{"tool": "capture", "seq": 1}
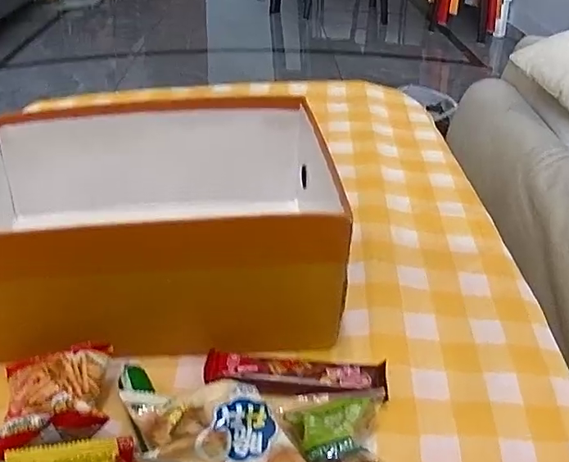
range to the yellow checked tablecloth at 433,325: 47.3 cm
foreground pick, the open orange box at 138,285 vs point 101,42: the open orange box at 138,285
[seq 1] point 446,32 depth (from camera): 291.0 cm
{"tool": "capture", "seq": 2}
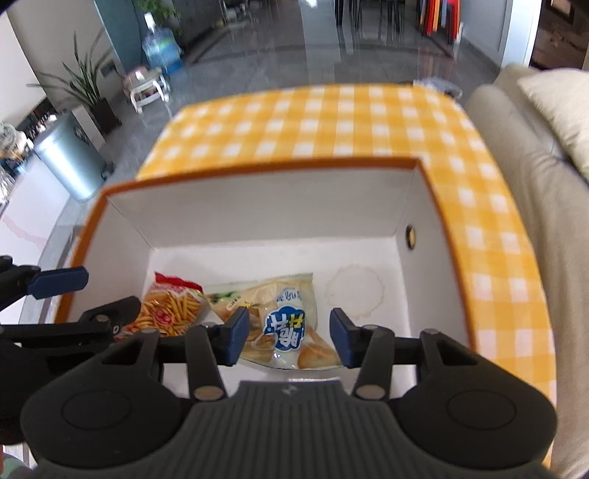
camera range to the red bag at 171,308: 23.2 cm
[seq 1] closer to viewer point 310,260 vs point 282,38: point 310,260
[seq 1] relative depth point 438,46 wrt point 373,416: 229.6 cm
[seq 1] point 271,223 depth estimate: 38.3 cm
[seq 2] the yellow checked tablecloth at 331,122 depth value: 40.2 cm
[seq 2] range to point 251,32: 206.2 cm
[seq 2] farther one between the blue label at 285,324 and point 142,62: point 142,62
